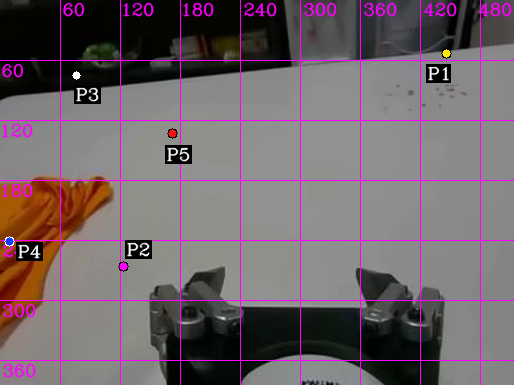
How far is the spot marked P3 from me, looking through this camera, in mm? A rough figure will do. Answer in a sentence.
The distance from the camera to the spot marked P3 is 1962mm.

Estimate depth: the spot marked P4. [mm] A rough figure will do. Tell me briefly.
The spot marked P4 sits 374mm from the camera.

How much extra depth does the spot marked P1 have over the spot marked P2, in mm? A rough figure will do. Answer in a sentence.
The spot marked P1 sits deeper in the scene than the spot marked P2, by 247mm.

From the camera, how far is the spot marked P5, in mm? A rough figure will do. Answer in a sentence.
The z-distance from the camera to the spot marked P5 is 531mm.

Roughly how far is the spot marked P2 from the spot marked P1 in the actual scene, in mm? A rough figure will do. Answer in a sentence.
The actual distance between the spot marked P2 and the spot marked P1 is close to 606mm.

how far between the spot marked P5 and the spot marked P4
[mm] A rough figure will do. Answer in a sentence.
Taking depth into account, the spot marked P5 and the spot marked P4 are 249mm apart.

